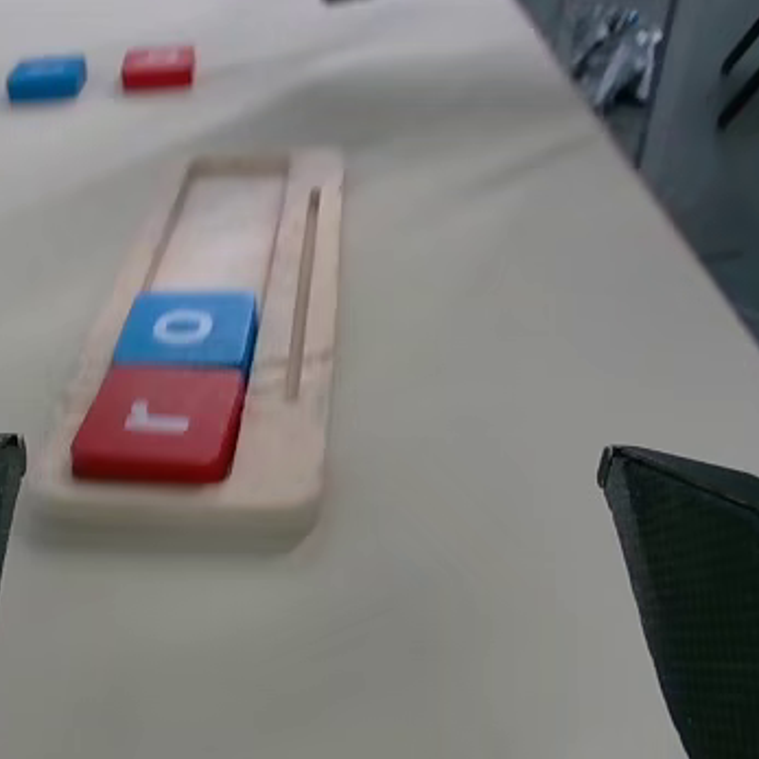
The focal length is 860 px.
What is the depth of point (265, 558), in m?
0.166
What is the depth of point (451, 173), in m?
0.297
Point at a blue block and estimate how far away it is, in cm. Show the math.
Pixel: (173, 327)
Edges: (125, 323), (254, 334)
Apparent size = √((254 − 125)² + (334 − 323)²) = 129 px
Real size ≈ 3.2 cm
Distance = focal length × real size / apparent size = 860 × 3.2 / 129 = 21.3 cm
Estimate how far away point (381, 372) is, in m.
0.210
